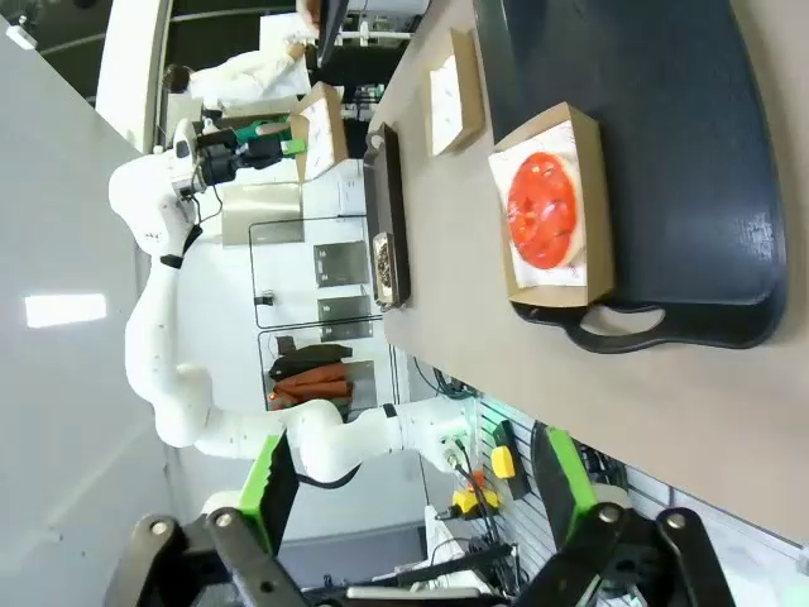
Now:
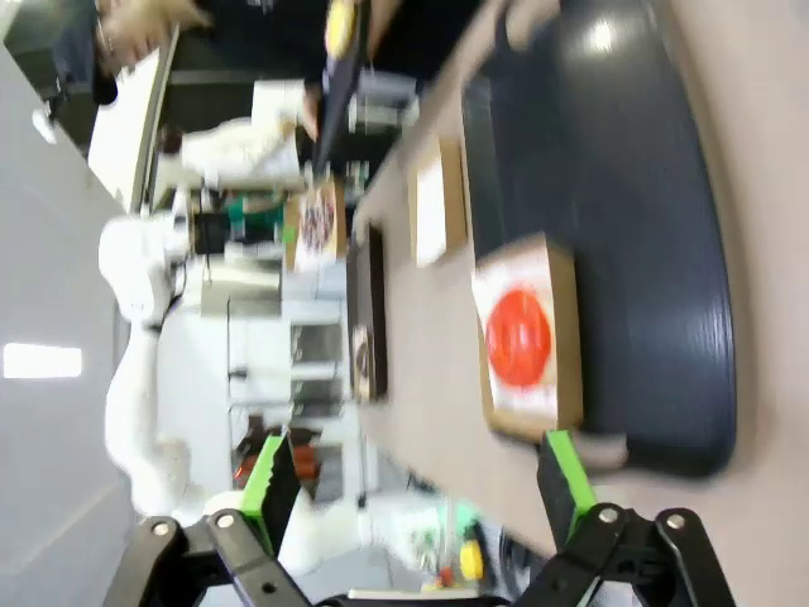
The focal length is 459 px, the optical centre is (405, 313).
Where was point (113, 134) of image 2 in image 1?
[119, 78]
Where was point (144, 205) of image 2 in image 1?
[157, 143]
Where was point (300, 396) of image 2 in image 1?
[328, 317]
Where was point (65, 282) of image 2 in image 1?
[83, 228]
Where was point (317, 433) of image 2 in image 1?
[348, 352]
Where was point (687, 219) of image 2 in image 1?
[712, 69]
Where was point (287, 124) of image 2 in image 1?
[296, 45]
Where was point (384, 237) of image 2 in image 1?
[400, 136]
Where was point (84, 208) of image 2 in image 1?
[95, 152]
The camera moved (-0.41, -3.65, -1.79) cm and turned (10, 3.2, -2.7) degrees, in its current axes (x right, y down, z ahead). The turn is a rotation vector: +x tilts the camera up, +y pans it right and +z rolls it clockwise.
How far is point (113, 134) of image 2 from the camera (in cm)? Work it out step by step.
Match in image 1: (119, 78)
Lens distortion: too large to triangulate
Estimated depth ≈ 344.4 cm
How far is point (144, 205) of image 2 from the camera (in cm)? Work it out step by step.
Match in image 1: (157, 143)
Lens distortion: too large to triangulate
Estimated depth ≈ 392.5 cm
